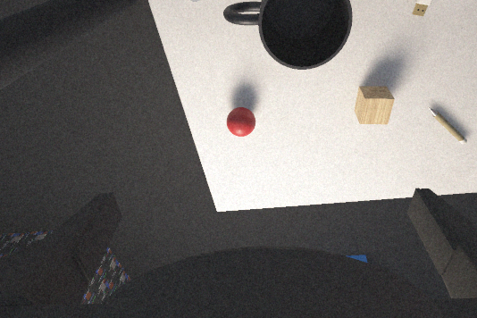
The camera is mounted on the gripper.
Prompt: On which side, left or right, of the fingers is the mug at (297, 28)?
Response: right

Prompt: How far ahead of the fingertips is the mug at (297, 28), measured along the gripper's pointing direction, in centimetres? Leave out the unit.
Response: 30.4

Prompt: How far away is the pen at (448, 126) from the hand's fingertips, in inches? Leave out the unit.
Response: 16.4

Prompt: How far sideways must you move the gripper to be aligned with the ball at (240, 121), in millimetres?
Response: left 28

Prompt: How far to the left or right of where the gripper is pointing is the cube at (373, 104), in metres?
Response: right 0.137

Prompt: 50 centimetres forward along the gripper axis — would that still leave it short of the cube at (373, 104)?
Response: Nope

